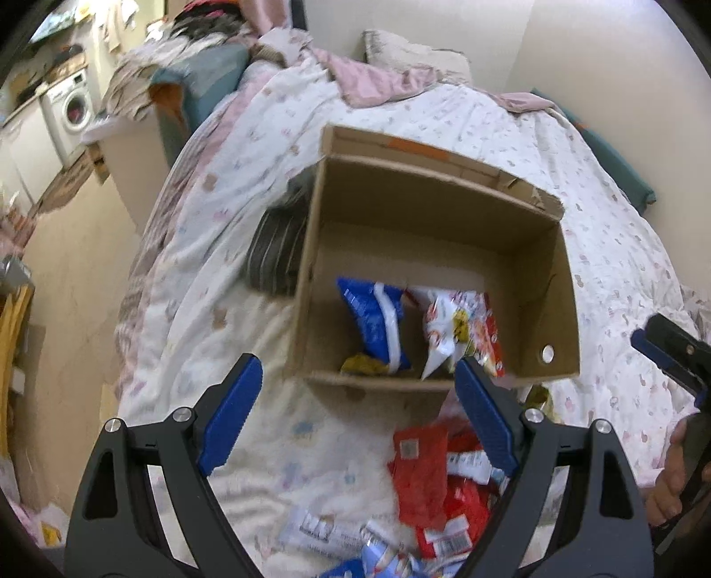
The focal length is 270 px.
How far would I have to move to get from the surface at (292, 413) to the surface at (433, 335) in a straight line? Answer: ~147 millimeters
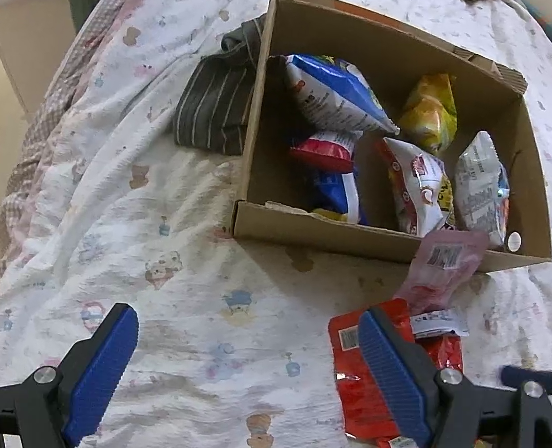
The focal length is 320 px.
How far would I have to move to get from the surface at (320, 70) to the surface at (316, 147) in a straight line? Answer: ~57 millimeters
